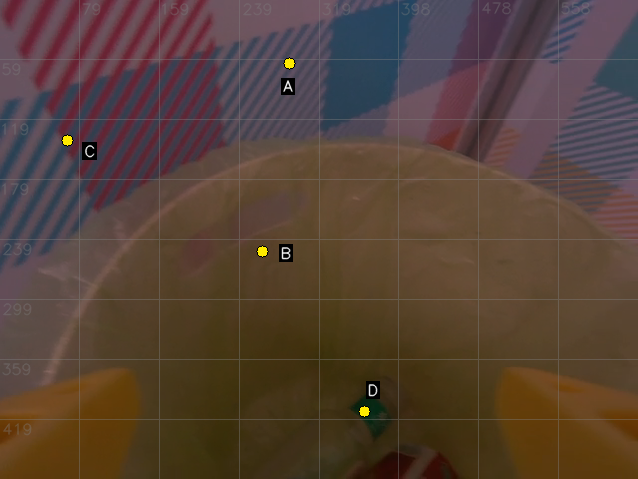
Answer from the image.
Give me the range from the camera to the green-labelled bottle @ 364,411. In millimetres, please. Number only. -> 365
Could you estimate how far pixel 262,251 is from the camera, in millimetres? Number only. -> 255
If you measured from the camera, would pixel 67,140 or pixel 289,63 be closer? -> pixel 67,140
